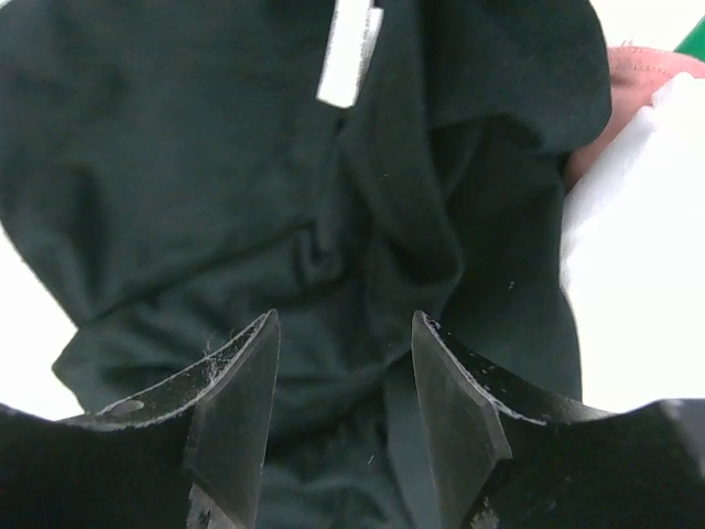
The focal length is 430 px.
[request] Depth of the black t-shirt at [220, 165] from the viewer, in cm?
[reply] approximately 18.5 cm
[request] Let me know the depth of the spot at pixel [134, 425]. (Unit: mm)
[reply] approximately 55 mm
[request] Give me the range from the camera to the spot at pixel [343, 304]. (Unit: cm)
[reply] approximately 20.0 cm
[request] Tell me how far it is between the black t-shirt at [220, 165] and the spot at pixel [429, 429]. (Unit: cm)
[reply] approximately 13.5 cm
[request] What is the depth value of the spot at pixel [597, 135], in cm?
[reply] approximately 13.8 cm
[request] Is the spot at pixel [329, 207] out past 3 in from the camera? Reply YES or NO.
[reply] YES
